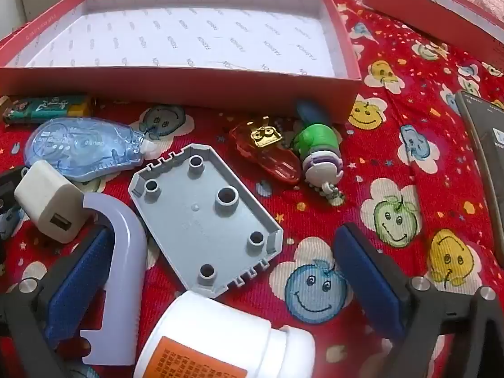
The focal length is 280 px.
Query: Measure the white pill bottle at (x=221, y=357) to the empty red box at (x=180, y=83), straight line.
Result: ~0.127 m
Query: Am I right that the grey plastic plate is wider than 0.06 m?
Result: no
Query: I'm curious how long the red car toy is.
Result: ~0.041 m
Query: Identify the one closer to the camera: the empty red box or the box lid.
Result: the empty red box
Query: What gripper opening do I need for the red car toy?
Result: ~0.017 m
